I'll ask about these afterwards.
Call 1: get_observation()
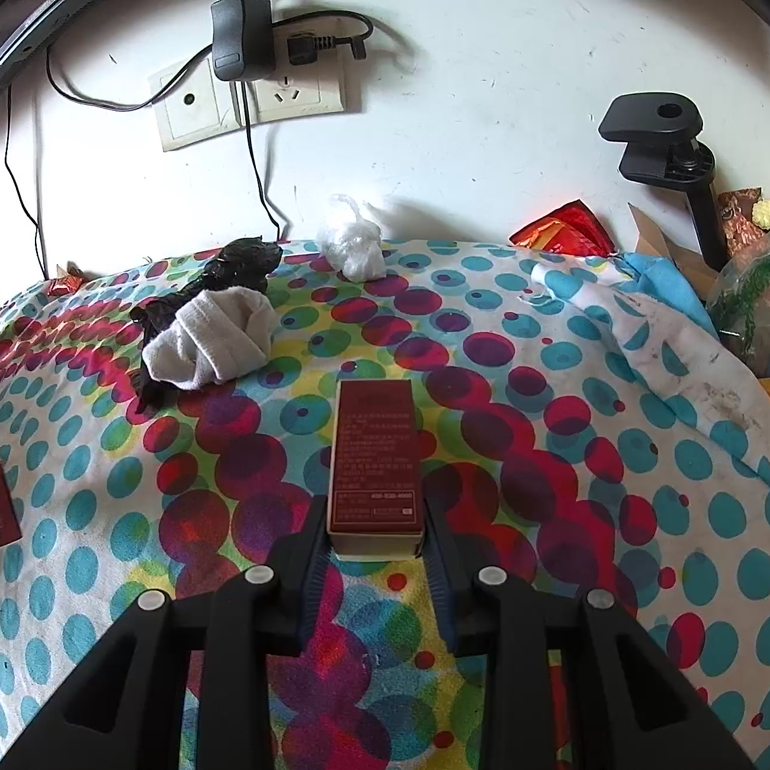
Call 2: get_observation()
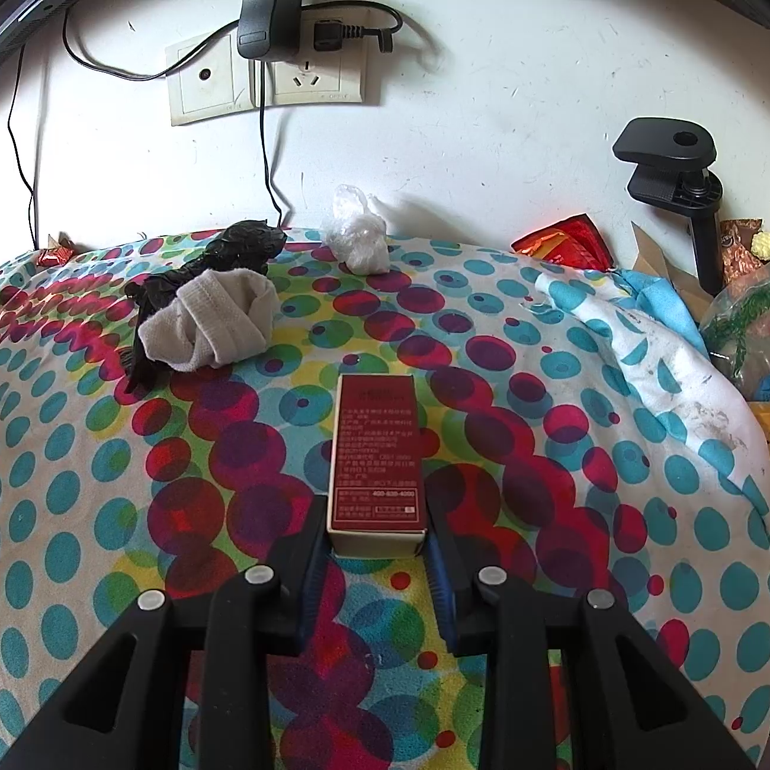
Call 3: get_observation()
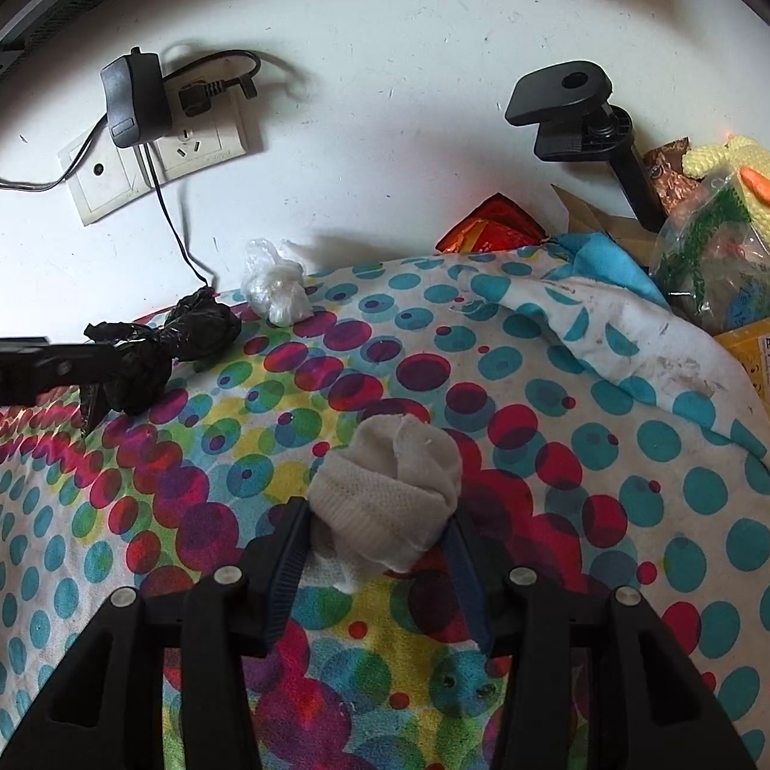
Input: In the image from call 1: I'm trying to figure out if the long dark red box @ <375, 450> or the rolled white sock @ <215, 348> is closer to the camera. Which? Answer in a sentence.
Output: It's the long dark red box.
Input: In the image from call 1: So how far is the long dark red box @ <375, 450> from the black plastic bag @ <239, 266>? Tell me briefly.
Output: Just about 15.3 centimeters.
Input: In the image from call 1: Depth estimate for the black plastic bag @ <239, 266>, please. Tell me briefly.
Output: Somewhere near 19.8 centimeters.
